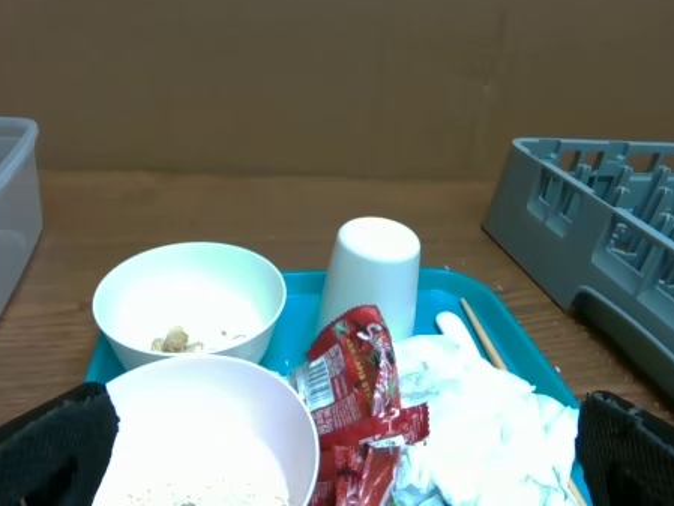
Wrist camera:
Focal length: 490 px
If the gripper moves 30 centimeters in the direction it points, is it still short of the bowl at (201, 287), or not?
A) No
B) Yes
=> A
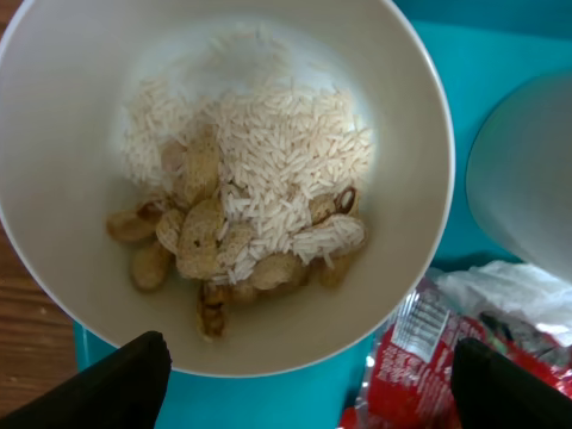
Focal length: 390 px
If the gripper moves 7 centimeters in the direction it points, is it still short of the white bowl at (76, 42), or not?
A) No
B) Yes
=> A
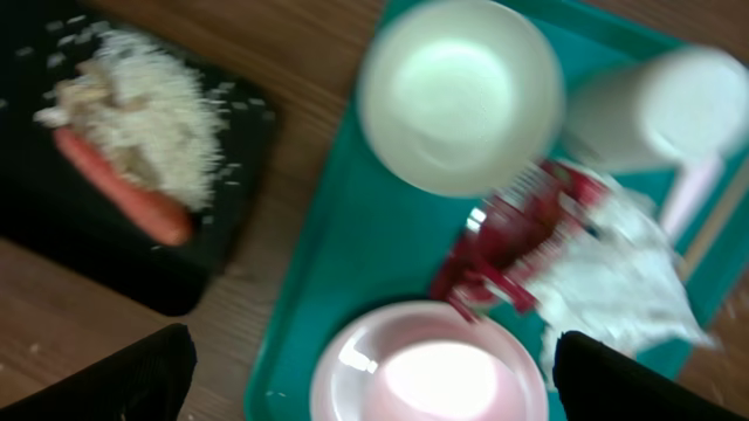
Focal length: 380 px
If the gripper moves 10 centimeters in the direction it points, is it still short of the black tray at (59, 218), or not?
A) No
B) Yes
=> B
